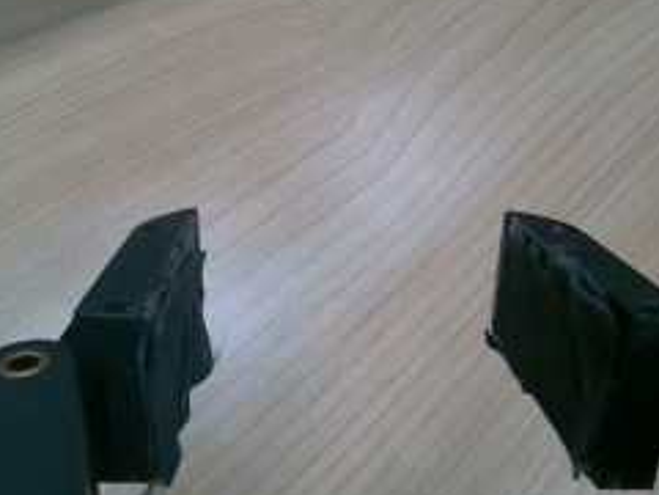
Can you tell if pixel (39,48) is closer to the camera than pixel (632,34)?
yep
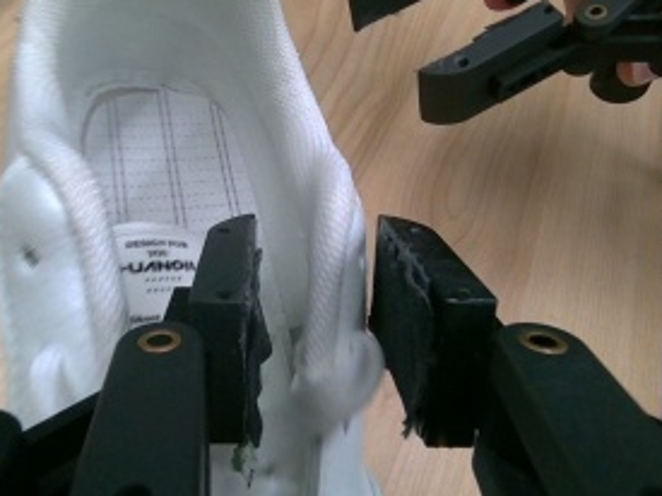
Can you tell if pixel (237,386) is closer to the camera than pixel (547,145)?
yep
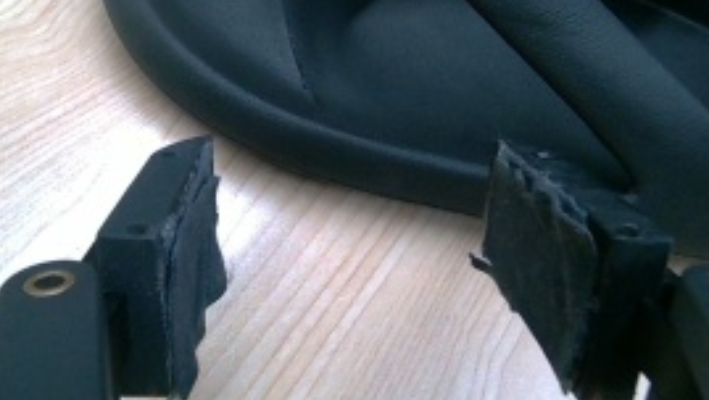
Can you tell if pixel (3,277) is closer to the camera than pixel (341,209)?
yep
